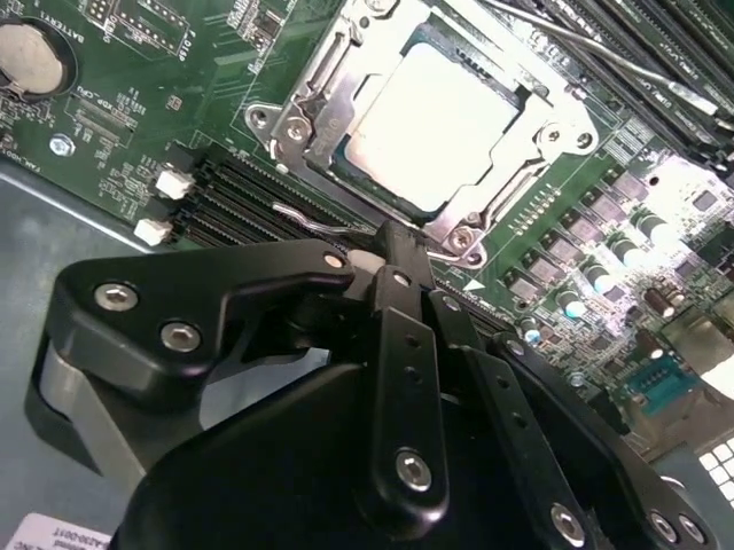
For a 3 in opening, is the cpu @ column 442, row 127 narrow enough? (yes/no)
Yes.

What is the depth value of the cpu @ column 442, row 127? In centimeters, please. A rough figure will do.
Approximately 15 cm.

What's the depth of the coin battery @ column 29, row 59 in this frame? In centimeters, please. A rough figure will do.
Depth: 14 cm.

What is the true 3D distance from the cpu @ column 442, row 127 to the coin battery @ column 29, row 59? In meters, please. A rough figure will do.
Close to 0.13 m.

